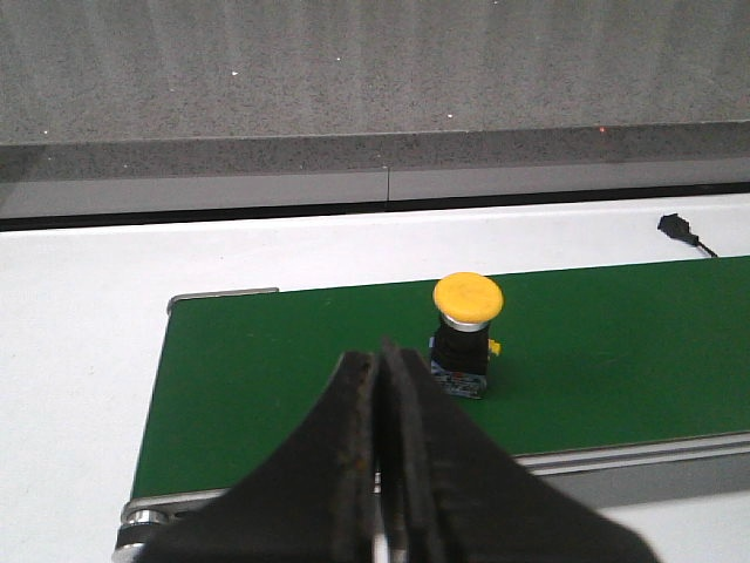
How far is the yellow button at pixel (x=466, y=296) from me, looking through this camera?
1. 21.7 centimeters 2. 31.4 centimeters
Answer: 2
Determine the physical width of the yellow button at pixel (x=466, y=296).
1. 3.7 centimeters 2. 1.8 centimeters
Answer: 1
